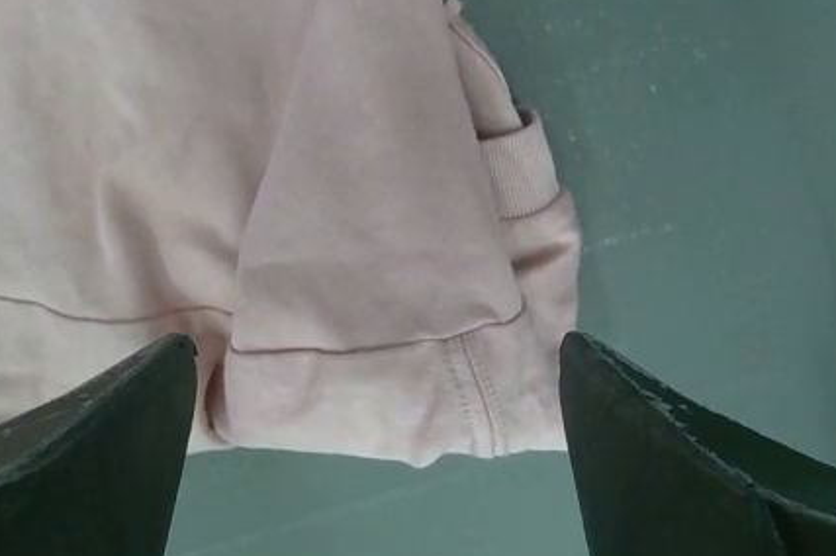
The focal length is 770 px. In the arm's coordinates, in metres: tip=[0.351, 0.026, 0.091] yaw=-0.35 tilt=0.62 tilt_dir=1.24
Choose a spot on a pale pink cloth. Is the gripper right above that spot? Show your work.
Pale pink cloth: pixel (128, 77)
Going straight down, the gripper lands at: (380, 285)
Offset right in the picture ≈ -0.069 m
Offset up in the picture ≈ 0.048 m
Picture right, in the arm's axes = (cos(yaw), sin(yaw)) = (cos(-0.35), sin(-0.35)) = (0.939, -0.343)
Picture up, in the arm's axes = (-sin(yaw), cos(yaw)) = (0.343, 0.939)
Move = offset right * picture right + offset up * picture up = -0.069 * (0.939, -0.343) + 0.048 * (0.343, 0.939) = (-0.048, 0.069) m
New position = tip + move = (0.351, 0.026) + (-0.048, 0.069) = (0.303, 0.095) m
Length of the move = sqrt((-0.048)^2 + 0.069^2) = 0.084 m
Lined up (within 0.02 m)? 0.084 >= 0.02, so no
